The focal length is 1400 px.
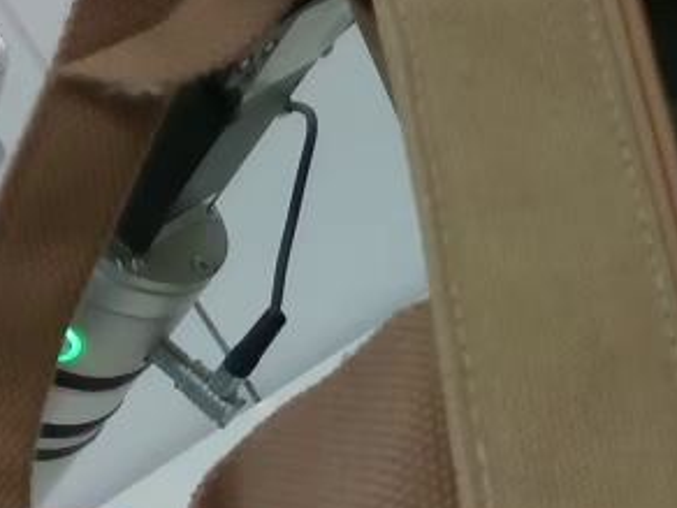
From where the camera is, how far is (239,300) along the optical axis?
0.91m

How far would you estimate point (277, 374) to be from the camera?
0.93 m

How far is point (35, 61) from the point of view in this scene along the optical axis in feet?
2.81

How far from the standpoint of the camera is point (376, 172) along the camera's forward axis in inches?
36.16

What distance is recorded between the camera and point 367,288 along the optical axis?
928 mm

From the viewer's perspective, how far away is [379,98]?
2.993ft

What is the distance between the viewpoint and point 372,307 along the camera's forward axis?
932 millimetres
